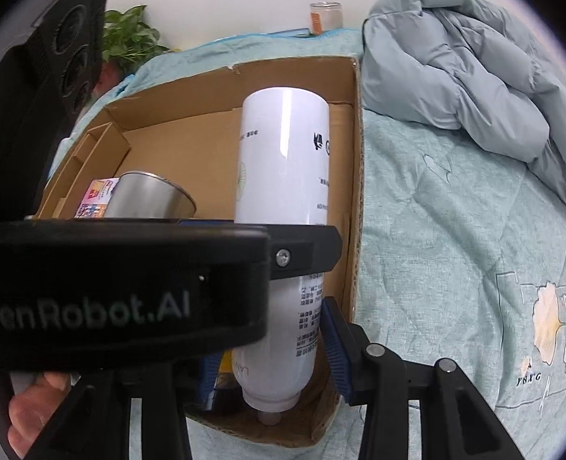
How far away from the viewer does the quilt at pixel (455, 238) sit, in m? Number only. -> 0.198
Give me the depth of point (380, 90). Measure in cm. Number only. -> 28.4
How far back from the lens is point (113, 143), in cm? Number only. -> 33.4
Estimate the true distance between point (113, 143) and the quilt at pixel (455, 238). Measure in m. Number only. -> 0.494
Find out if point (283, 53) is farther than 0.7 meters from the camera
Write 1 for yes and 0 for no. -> 0
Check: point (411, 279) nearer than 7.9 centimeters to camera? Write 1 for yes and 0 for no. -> 0
